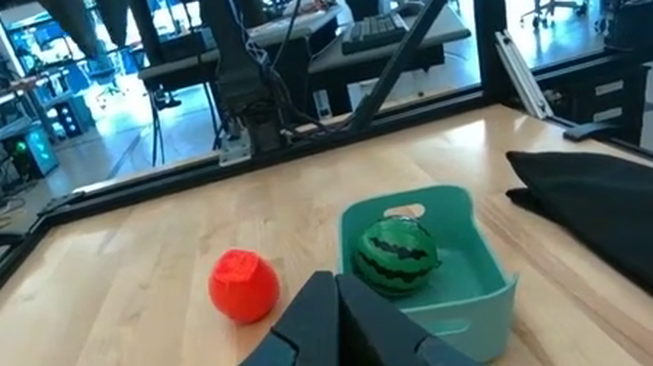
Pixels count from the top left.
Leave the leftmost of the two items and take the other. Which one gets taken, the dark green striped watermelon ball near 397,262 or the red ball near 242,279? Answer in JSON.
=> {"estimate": "the dark green striped watermelon ball"}
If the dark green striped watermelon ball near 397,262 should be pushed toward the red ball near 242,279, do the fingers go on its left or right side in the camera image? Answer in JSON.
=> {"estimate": "right"}
